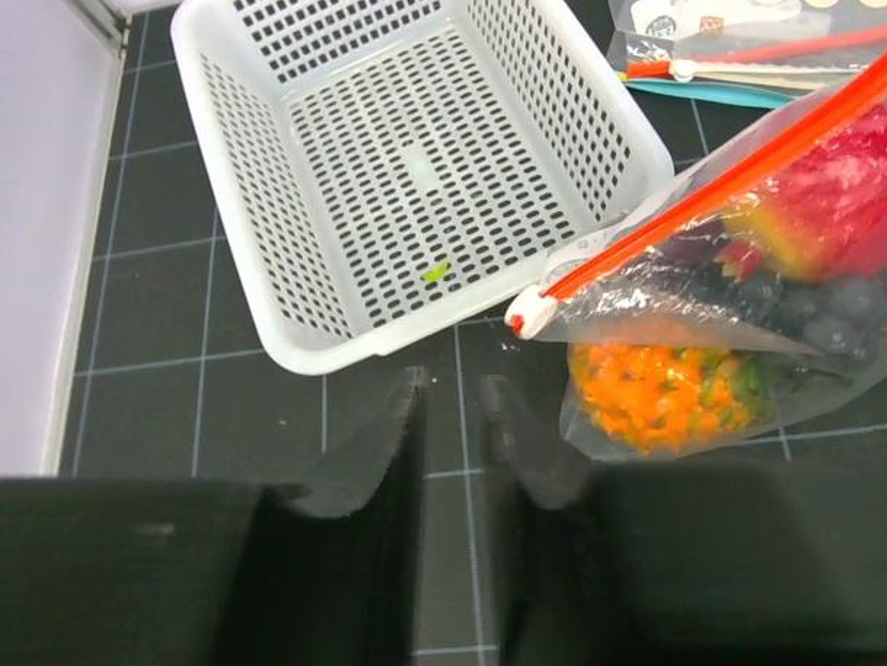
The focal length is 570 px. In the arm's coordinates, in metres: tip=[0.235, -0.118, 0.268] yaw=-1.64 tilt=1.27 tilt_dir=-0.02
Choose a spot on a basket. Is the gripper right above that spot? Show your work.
Basket: at (554, 96)
Where the gripper would land: (521, 489)
Gap right in the image ≈ 0.040 m
Gap up in the image ≈ 0.271 m
Image right, in the arm's axes = (cos(yaw), sin(yaw)) = (cos(-1.64), sin(-1.64)) = (-0.069, -0.998)
Image up, in the arm's axes = (-sin(yaw), cos(yaw)) = (0.998, -0.069)
Move = gap right · image right + gap up · image up = 0.040 · (-0.069, -0.998) + 0.271 · (0.998, -0.069) = (0.268, -0.059) m
Target = tip + move = (0.235, -0.118) + (0.268, -0.059) = (0.503, -0.177) m
Length of the move = √(0.268² + (-0.059)²) = 0.274 m
Lined up (within 0.02 m)? 0.274 ≥ 0.02, so no
